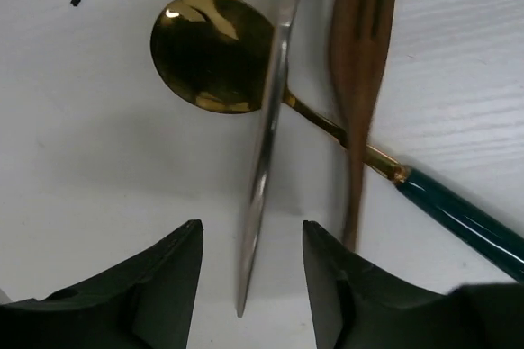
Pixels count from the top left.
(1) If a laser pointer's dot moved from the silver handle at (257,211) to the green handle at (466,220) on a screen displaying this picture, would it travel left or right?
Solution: Right
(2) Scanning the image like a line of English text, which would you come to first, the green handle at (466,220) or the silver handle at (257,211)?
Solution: The silver handle
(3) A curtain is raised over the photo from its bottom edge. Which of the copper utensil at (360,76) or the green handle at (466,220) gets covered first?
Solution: The green handle
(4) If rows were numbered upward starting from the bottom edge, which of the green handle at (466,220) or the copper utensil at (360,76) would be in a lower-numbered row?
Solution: The green handle
